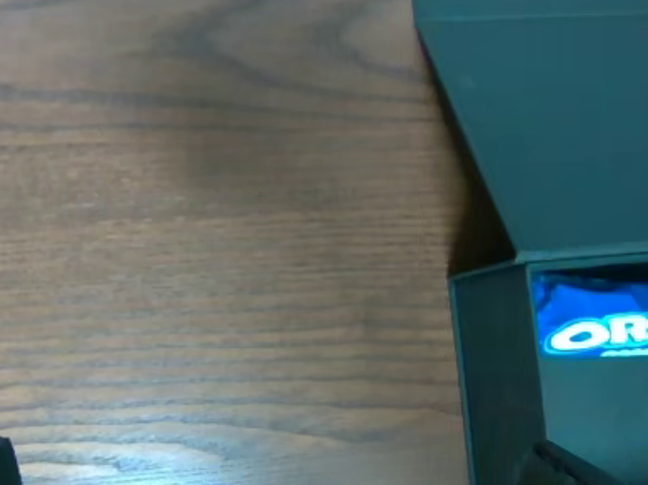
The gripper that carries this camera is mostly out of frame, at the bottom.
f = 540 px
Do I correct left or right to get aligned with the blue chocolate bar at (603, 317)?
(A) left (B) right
B
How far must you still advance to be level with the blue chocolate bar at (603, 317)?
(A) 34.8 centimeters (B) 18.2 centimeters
B
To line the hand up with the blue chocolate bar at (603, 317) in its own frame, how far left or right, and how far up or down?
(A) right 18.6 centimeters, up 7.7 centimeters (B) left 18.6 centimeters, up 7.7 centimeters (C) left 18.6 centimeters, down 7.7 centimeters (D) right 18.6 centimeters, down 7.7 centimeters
D
